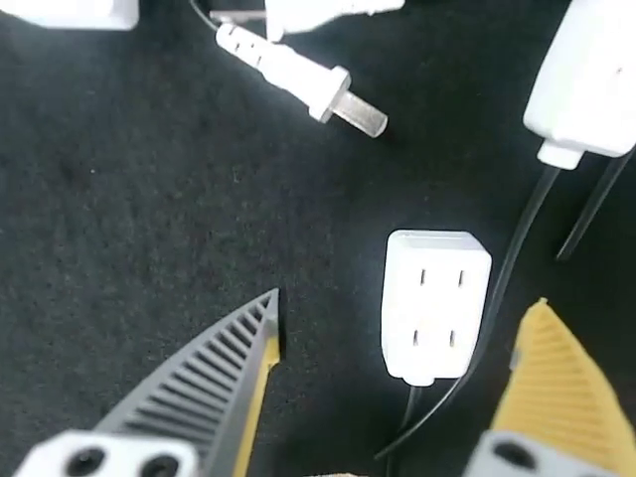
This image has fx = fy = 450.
Operator: Of the two, the outlet at [434, 302] and the loose plug at [299, 79], which one is farther back?
Robot: The outlet.
Operator: Jaw opening for the outlet at [434, 302] in millimetres?
Robot: 32 mm.
Operator: how long is the outlet at [434, 302] actually, not in the image
[millimetres]
Robot: 54 mm.
